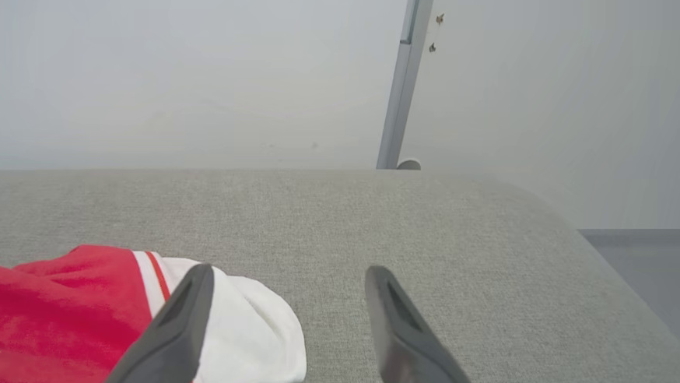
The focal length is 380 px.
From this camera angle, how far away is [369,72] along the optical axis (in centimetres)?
54.8

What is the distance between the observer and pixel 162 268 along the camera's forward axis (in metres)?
0.213

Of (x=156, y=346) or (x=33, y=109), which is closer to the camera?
(x=156, y=346)

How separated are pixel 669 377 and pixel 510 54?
1.640ft

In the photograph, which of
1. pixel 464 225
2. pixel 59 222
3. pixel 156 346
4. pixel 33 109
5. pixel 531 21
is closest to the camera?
pixel 156 346

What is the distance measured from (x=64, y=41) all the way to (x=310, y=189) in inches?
14.34

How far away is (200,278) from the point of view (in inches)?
3.70

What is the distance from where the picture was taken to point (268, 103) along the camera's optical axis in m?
0.541

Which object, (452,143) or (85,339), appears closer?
(85,339)

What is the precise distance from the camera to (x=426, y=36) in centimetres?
58.9

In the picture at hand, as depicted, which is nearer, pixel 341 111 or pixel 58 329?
pixel 58 329

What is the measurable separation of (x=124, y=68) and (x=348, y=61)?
29.3 centimetres

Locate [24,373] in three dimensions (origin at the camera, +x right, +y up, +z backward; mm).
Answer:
(-140, -81, -149)

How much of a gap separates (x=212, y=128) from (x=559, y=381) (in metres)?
0.477

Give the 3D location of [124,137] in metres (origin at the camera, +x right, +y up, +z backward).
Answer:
(-0.308, 0.078, -0.518)

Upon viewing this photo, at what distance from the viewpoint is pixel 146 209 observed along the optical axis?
319 mm

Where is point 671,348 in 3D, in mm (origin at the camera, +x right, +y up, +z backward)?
(220, -105, -279)

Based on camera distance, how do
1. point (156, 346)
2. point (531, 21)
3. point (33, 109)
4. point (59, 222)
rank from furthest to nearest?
1. point (531, 21)
2. point (33, 109)
3. point (59, 222)
4. point (156, 346)

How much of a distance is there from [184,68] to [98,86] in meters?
0.118

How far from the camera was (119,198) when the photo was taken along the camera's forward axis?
330mm

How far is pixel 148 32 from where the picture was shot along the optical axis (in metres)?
0.453

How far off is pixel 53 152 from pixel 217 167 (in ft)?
0.774

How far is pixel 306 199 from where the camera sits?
14.23 inches
